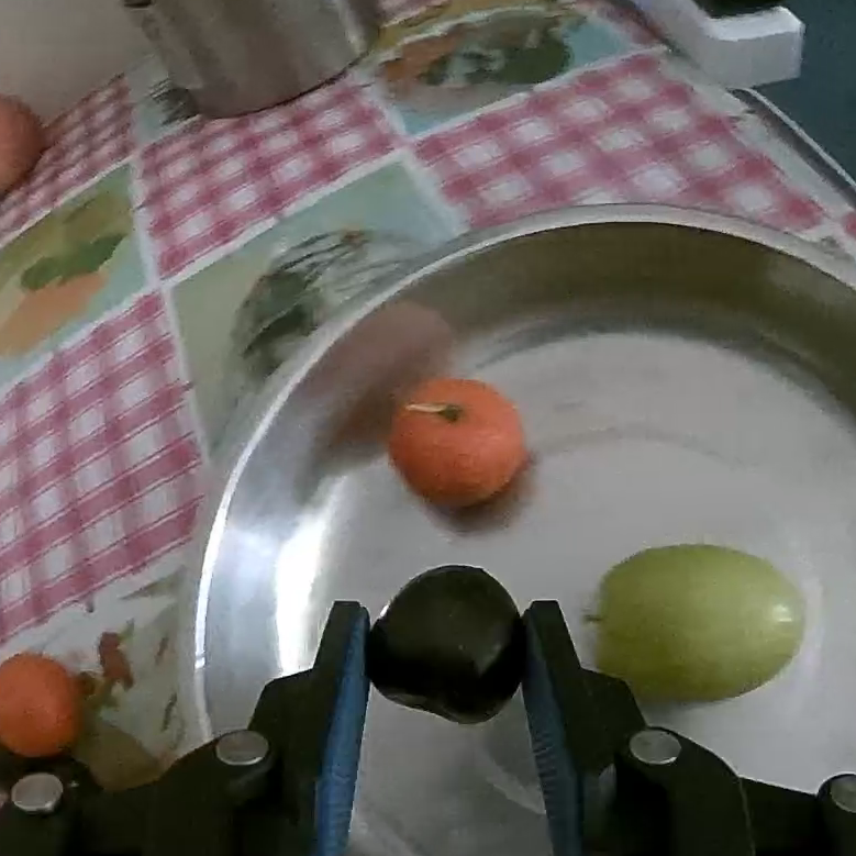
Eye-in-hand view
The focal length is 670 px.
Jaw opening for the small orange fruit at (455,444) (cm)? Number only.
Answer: 4
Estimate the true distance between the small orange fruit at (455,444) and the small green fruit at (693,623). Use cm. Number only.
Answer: 8
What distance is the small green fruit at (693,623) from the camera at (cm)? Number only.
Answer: 14
